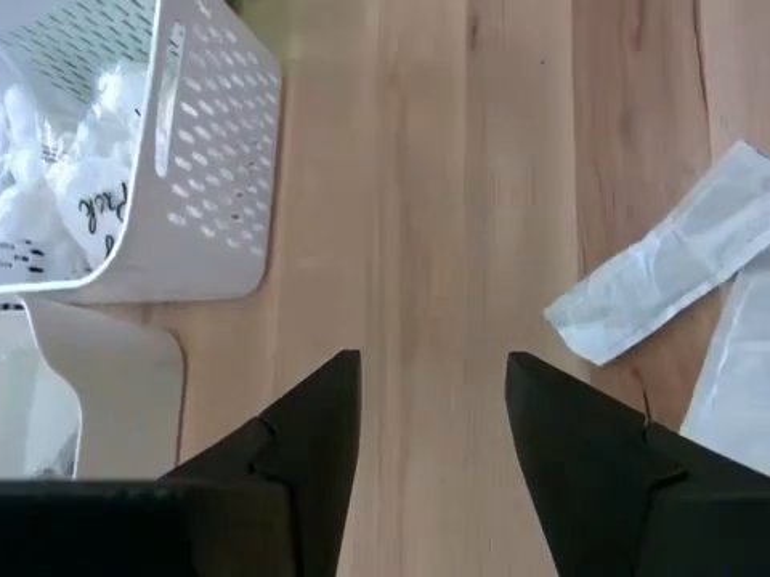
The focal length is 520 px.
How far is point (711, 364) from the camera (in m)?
0.161
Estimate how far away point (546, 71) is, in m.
0.206
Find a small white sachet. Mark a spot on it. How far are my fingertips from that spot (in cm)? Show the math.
Where the fingertips would meet: at (436, 383), depth ≈ 11.0 cm
Small white sachet: at (746, 202), depth ≈ 15.0 cm
Forward = object depth - fingertip depth = 15.0 - 11.0 = 4.0 cm
Right of the fingertips ≈ 9.5 cm
Down from the fingertips ≈ -4.5 cm
Straight-line distance = √(forward² + right² + down²) = √(4.0² + 9.5² + (-4.5)²) = 11.2 cm
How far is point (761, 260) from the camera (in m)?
0.159
